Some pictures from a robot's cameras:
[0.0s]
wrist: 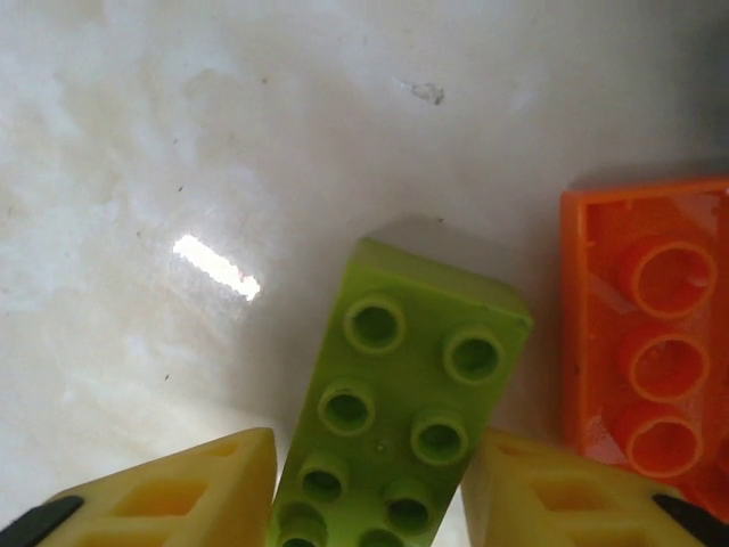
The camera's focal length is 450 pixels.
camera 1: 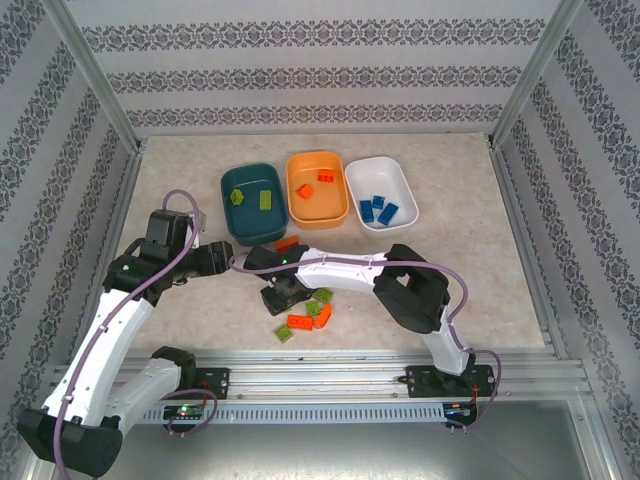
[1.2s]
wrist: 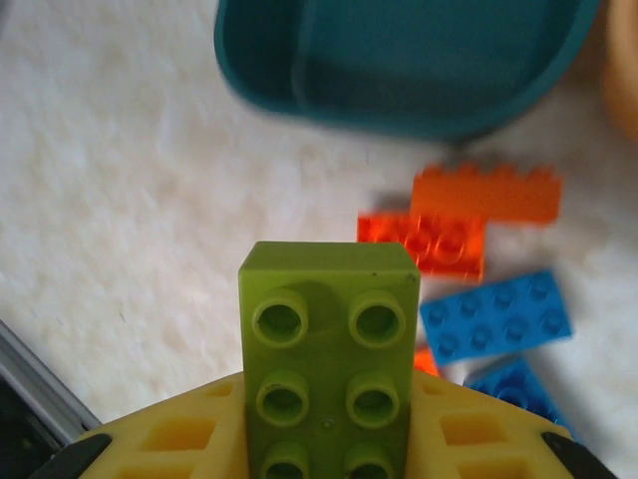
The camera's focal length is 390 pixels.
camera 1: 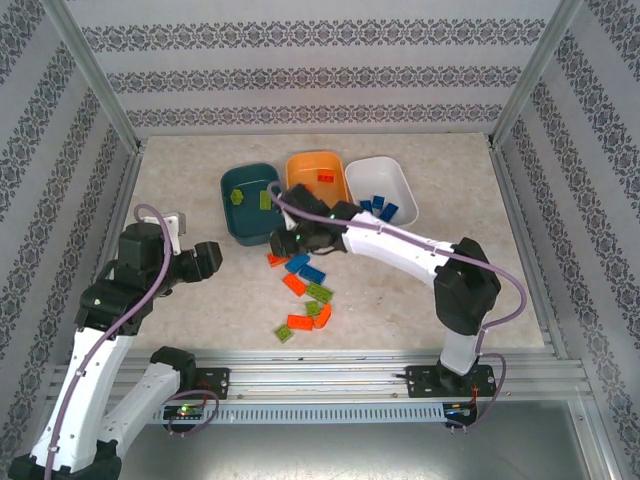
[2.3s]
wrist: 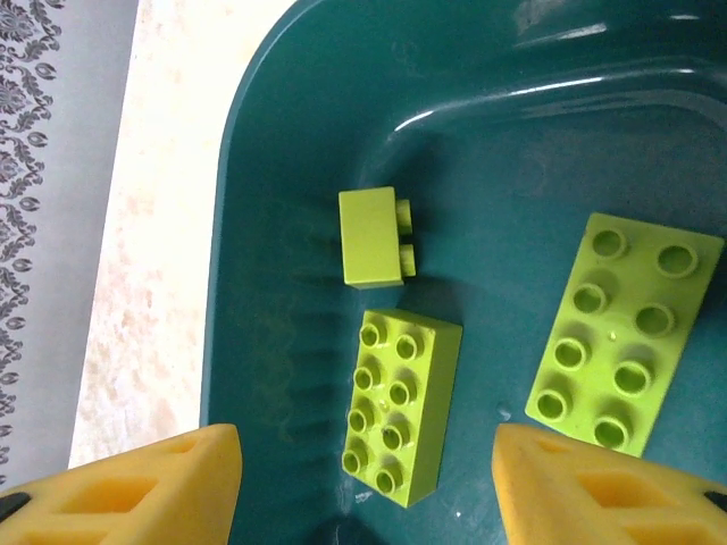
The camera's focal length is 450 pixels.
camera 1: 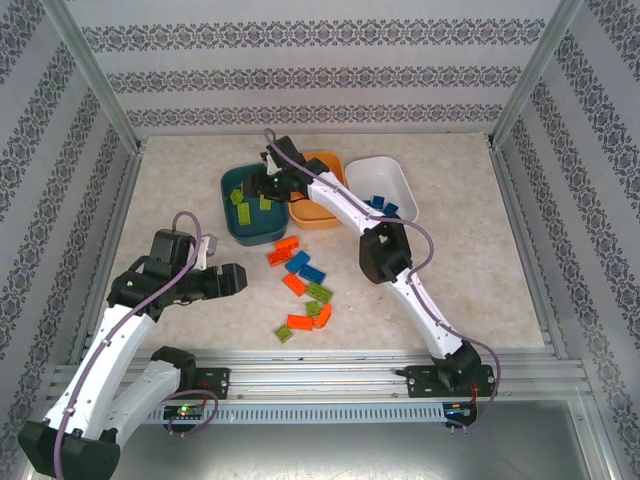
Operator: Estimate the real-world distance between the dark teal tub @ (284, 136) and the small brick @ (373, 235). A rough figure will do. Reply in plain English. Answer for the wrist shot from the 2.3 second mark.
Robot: Somewhere around 2 inches.
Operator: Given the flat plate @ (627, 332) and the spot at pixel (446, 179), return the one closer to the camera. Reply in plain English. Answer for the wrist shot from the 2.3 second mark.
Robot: I'd say the flat plate @ (627, 332).
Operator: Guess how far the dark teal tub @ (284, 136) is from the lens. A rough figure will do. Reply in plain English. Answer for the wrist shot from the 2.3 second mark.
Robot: Depth: 6 inches.
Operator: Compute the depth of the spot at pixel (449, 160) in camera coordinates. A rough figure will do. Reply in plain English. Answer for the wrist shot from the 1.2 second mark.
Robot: About 8 inches from the camera.
